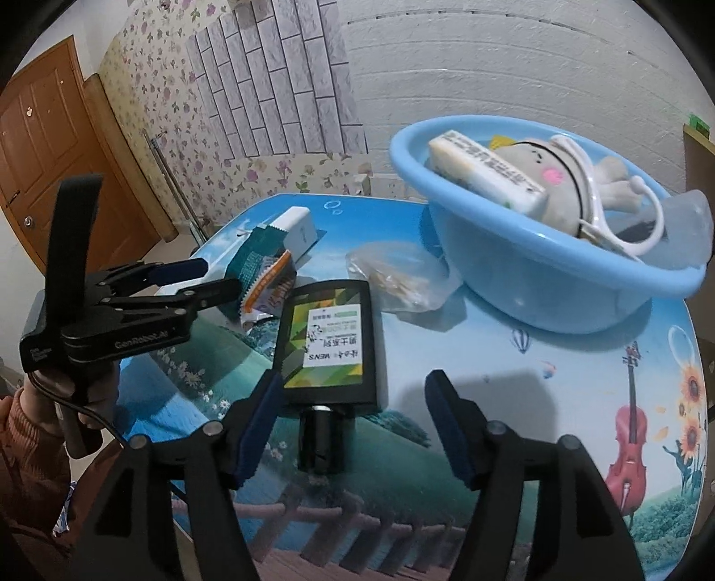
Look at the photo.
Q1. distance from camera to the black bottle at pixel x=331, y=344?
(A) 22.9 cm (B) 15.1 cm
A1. (B) 15.1 cm

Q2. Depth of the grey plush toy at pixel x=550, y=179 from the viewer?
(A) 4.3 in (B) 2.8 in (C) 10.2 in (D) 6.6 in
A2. (A) 4.3 in

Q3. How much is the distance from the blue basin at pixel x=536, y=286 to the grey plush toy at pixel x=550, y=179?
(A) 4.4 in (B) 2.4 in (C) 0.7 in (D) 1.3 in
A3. (B) 2.4 in

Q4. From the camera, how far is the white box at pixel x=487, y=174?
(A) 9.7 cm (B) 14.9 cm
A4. (A) 9.7 cm

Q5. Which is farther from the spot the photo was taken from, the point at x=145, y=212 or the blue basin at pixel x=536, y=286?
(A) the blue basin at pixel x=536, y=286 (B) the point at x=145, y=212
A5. (B) the point at x=145, y=212

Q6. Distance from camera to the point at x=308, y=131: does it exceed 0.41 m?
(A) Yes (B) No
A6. (A) Yes

